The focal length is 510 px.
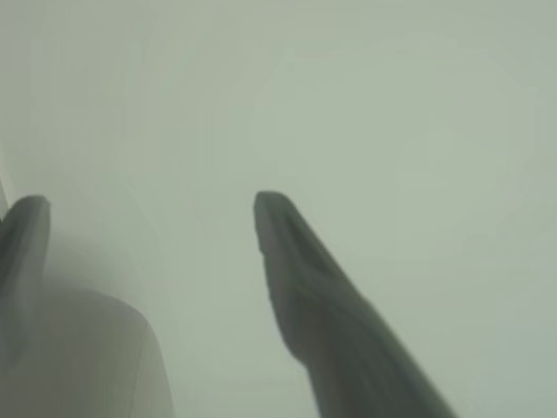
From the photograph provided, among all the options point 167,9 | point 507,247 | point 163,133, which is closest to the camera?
point 167,9

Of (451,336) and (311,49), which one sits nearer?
(311,49)

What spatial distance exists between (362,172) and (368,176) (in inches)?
0.47

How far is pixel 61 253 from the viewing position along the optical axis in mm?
905

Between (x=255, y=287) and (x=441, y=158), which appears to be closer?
(x=441, y=158)

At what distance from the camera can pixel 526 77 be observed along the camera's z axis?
73.4 cm

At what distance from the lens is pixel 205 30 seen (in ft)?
2.232

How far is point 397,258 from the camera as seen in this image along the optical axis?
90.1 centimetres

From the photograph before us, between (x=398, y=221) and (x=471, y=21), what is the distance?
1.017ft

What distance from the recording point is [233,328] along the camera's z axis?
1.007 m

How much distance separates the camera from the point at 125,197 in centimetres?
83.4

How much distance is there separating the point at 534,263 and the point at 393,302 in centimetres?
22.0

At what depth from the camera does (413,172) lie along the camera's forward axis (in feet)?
2.662

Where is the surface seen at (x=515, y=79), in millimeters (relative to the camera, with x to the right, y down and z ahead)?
(305, -171, 735)

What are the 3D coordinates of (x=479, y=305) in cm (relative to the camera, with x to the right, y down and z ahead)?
(32.8, 15.7, 95.4)

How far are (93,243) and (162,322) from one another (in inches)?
8.64

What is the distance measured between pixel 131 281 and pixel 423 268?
0.502 m

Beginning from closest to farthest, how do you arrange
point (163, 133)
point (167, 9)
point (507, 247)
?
point (167, 9) < point (163, 133) < point (507, 247)

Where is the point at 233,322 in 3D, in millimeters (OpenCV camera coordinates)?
(-85, 215, 997)

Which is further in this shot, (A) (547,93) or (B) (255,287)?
(B) (255,287)

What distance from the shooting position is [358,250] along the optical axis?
892 millimetres

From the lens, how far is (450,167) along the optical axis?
80.6cm

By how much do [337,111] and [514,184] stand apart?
28.0cm
